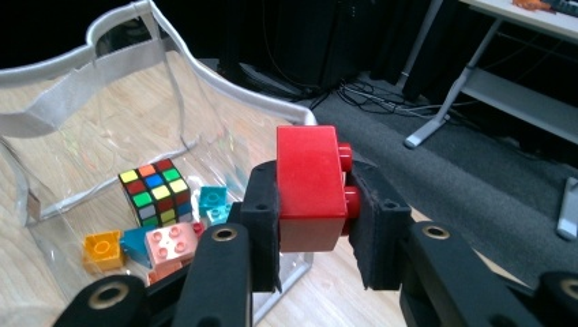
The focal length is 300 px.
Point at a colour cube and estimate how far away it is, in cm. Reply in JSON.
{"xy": [157, 191], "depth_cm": 30.2}
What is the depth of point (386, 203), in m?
0.075
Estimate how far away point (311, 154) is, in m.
0.095
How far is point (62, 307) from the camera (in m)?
0.266
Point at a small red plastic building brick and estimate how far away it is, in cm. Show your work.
Location: (314, 160)
Edge pixels: (316, 126), (316, 251)
Size in pixels = 251 - 126 = 125 px
True size ≈ 4.2 cm
Depth = focal length * true size / size in pixels = 300 * 4.2 / 125 = 10.1 cm
